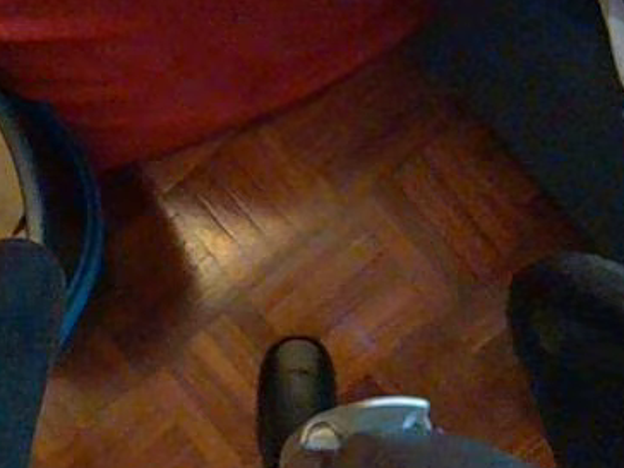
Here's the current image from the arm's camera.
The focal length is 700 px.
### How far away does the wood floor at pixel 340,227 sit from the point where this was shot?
636 mm

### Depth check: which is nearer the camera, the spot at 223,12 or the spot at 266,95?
The spot at 223,12

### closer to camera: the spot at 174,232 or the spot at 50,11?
The spot at 50,11

